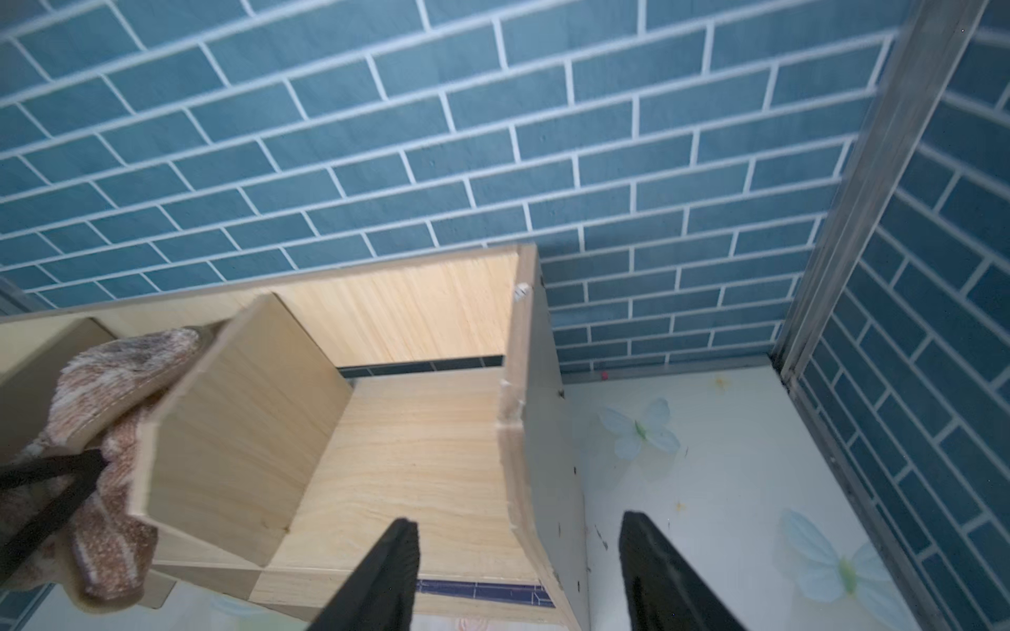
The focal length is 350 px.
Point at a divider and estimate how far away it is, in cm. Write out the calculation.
Position in the image: (236, 432)
Opposite edges: (171, 390), (319, 460)
Size in pixels = √((319 − 171)² + (460 − 390)²) = 164 px
True size ≈ 11.1 cm
Distance = focal length × true size ÷ size in pixels = 350 × 11.1 ÷ 164 = 23.7 cm
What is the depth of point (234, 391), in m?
0.225
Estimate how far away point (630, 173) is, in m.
0.404
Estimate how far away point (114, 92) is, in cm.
36.8
